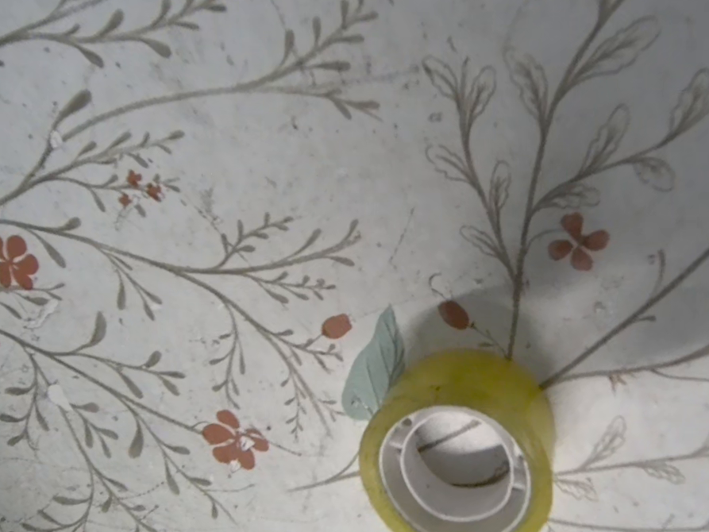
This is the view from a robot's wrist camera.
What depth would a depth sensor at the camera report for the surface at (83, 274) in inches?
=> Maybe 6.5 inches.
Estimate the camera's range to the surface at (64, 100). (in inches)
=> 6.0 inches.
In terms of distance from the camera, does the surface at (366, 201) exceed the surface at (123, 391)? Reply YES or NO.
=> NO
What's the depth to the surface at (400, 325) in inches?
=> Estimated at 5.2 inches.
